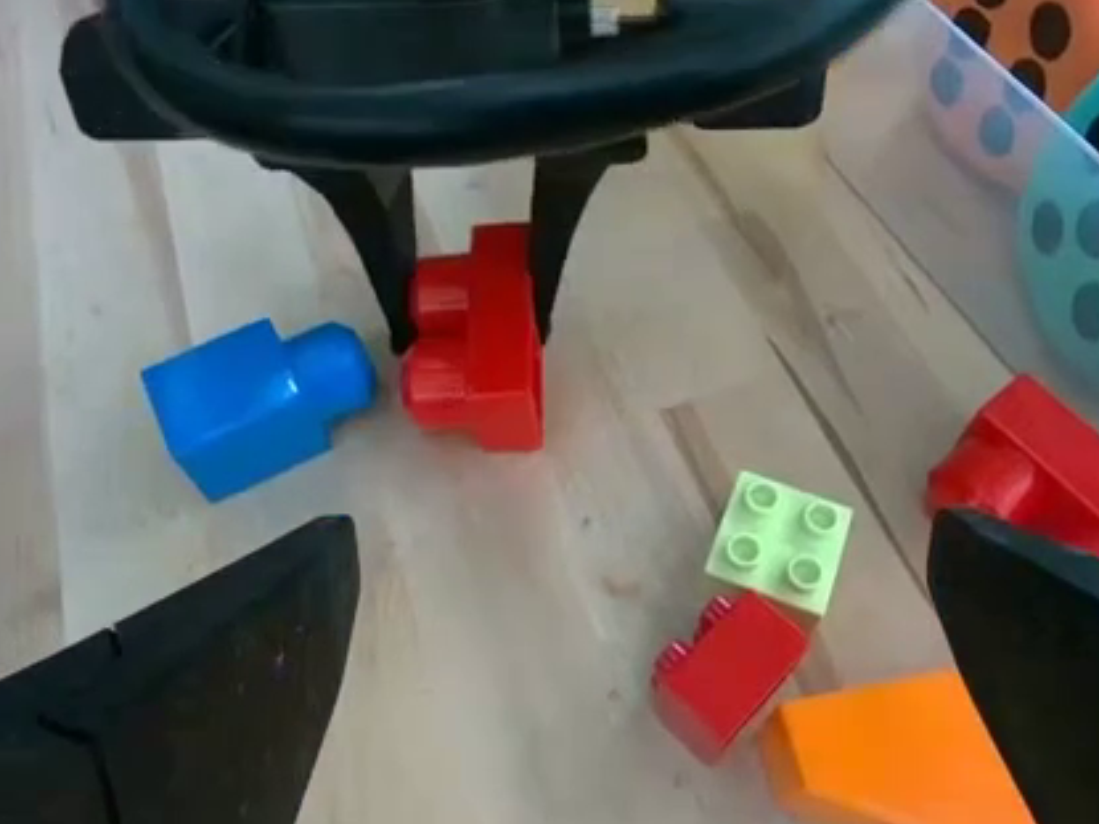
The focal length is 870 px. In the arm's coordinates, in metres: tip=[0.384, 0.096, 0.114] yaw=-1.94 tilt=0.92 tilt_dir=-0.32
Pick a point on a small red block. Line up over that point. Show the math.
Small red block: pixel (721, 674)
Where the gripper would land: (663, 752)
Gap right in the image ≈ 0.013 m
Gap up in the image ≈ 0.010 m
Image right, in the arm's axes = (cos(yaw), sin(yaw)) = (cos(-1.94), sin(-1.94)) = (-0.361, -0.933)
Image up, in the arm's axes = (-sin(yaw), cos(yaw)) = (0.933, -0.361)
Move = gap right × image right + gap up × image up = 0.013 × (-0.361, -0.933) + 0.010 × (0.933, -0.361) = (0.005, -0.016) m
New position = tip + move = (0.384, 0.096) + (0.005, -0.016) = (0.389, 0.080) m
Length of the move = √(0.005² + (-0.016)²) = 0.017 m
Lined up already (within 0.02 m)? 0.017 < 0.02, so yes
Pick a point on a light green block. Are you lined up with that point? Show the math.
Light green block: pixel (779, 541)
Where the gripper would land: (663, 752)
Gap right in the image ≈ 0.032 m
Gap up in the image ≈ 0.048 m
Image right, in the arm's axes = (cos(yaw), sin(yaw)) = (cos(-1.94), sin(-1.94)) = (-0.361, -0.933)
Image up, in the arm's axes = (-sin(yaw), cos(yaw)) = (0.933, -0.361)
Move = gap right × image right + gap up × image up = 0.032 × (-0.361, -0.933) + 0.048 × (0.933, -0.361) = (0.033, -0.047) m
New position = tip + move = (0.384, 0.096) + (0.033, -0.047) = (0.417, 0.049) m
Length of the move = √(0.033² + (-0.047)²) = 0.057 m
Lined up (within 0.02 m)? 0.057 ≥ 0.02, so no
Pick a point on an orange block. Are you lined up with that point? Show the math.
Orange block: pixel (885, 767)
Where the gripper would land: (663, 752)
Gap right in the image ≈ 0.047 m
Gap up in the image ≈ -0.009 m
Image right, in the arm's axes = (cos(yaw), sin(yaw)) = (cos(-1.94), sin(-1.94)) = (-0.361, -0.933)
Image up, in the arm's axes = (-sin(yaw), cos(yaw)) = (0.933, -0.361)
Move = gap right × image right + gap up × image up = 0.047 × (-0.361, -0.933) + (-0.009) × (0.933, -0.361) = (-0.025, -0.041) m
New position = tip + move = (0.384, 0.096) + (-0.025, -0.041) = (0.359, 0.055) m
Length of the move = √((-0.025)² + (-0.041)²) = 0.048 m
Lined up (within 0.02 m)? 0.048 ≥ 0.02, so no
